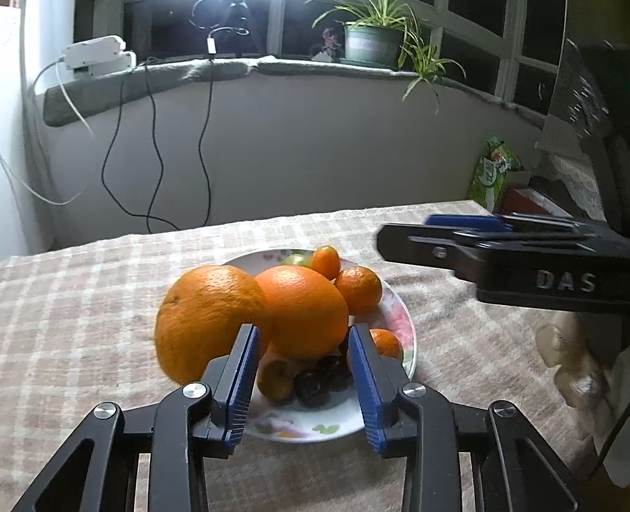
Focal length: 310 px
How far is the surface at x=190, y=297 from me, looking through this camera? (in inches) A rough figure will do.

~6 in

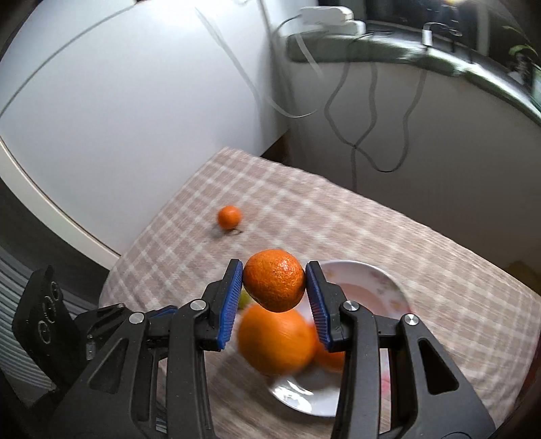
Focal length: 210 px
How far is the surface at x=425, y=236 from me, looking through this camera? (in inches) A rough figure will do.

~10 in

